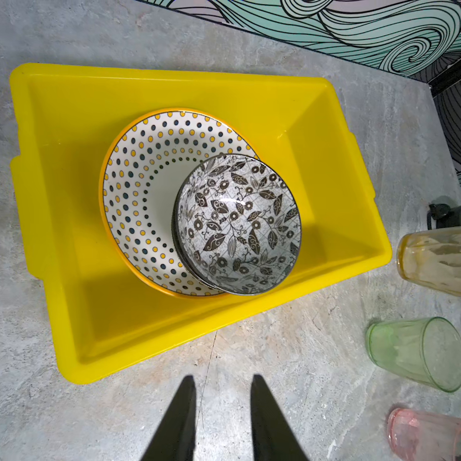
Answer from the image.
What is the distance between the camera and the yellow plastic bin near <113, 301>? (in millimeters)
280 millimeters

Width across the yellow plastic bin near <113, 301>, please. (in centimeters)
23.8 centimeters

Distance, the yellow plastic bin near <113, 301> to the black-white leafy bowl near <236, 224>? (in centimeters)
15.3 centimeters

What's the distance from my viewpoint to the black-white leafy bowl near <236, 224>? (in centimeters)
27.2 centimeters

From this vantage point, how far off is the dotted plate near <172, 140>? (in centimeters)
31.0 centimeters

